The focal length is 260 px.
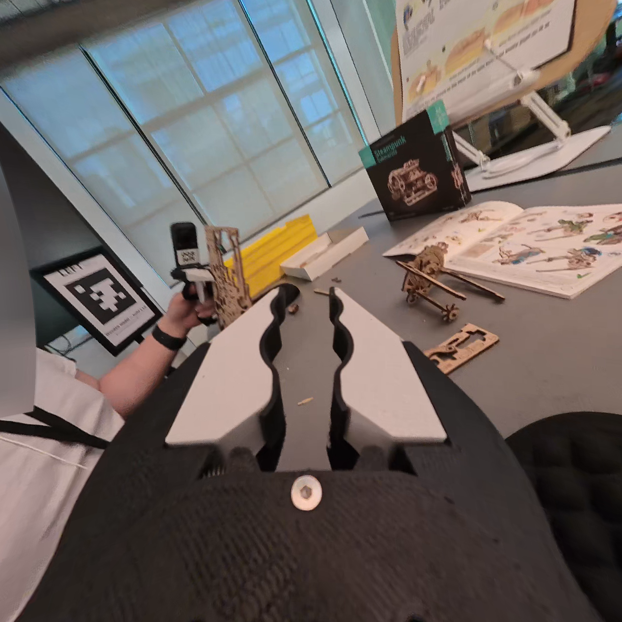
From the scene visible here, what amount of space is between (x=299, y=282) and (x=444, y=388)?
0.543 metres

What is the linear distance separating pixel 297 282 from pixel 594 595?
558 mm

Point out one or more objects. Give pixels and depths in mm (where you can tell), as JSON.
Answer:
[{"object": "open instruction booklet", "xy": [538, 245], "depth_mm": 267}, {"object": "sheet", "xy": [226, 272], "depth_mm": 364}, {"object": "dark kit box", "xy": [417, 168], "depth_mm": 477}, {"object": "tiny wood chip", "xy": [305, 400], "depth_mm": 256}, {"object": "shallow white tray", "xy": [321, 254]}, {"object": "illustrated board", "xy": [478, 43], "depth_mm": 391}]

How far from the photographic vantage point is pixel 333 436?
0.202m

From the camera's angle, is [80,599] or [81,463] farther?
[81,463]

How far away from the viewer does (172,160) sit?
2657 millimetres

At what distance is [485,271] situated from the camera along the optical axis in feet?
0.905

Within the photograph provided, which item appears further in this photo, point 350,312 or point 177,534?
point 350,312

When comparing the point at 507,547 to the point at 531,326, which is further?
the point at 531,326

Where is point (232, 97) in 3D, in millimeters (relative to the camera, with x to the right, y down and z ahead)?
(-829, -2239, 2743)

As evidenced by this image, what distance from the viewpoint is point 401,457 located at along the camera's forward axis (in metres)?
0.062

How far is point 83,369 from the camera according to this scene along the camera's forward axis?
2326mm

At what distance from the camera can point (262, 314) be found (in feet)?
0.358

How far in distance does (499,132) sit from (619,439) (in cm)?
443.8

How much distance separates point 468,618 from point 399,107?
0.721 metres

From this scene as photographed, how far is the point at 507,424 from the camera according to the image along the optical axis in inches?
5.95

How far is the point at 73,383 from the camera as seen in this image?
379mm

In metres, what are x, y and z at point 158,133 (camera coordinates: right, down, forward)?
(-1.501, -1.751, 2.576)
